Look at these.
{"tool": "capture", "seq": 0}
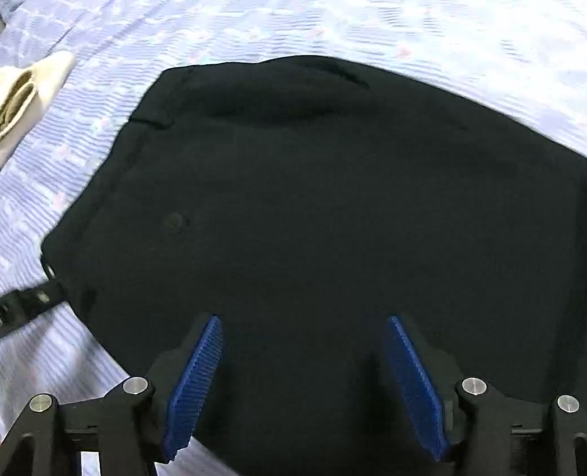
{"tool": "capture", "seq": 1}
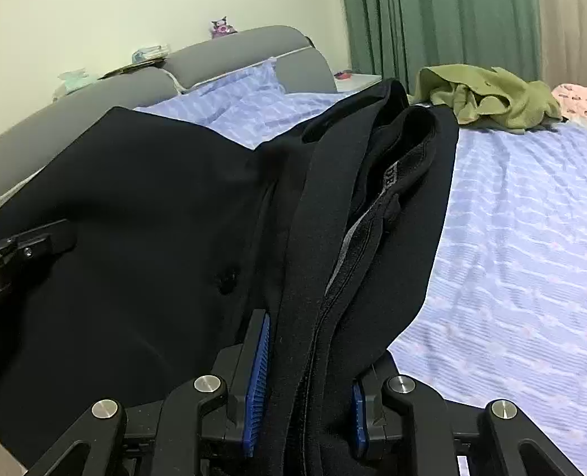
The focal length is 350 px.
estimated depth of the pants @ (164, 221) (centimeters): 19.1
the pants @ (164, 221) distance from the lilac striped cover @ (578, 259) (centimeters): 73.3
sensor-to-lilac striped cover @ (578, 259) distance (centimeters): 52.6
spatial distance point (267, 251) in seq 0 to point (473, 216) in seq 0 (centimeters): 11.7
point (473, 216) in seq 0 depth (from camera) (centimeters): 17.4
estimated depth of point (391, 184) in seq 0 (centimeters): 19.5
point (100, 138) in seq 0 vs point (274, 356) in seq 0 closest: point (274, 356) in seq 0
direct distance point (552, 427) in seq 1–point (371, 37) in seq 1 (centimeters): 241.1
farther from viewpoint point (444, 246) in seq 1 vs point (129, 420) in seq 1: point (444, 246) in seq 1
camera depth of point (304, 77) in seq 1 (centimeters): 154.8
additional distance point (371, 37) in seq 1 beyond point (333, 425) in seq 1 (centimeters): 199.0
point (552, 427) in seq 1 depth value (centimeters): 31.8
